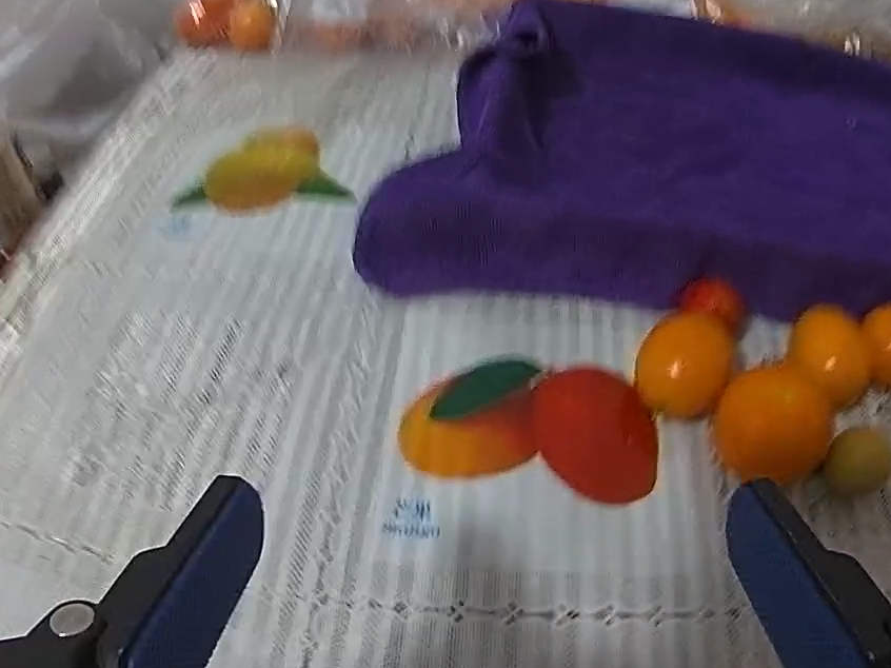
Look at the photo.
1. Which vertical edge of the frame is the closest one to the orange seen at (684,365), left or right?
right
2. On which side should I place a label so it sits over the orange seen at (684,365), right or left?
right
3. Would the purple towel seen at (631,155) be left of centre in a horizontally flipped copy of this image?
yes
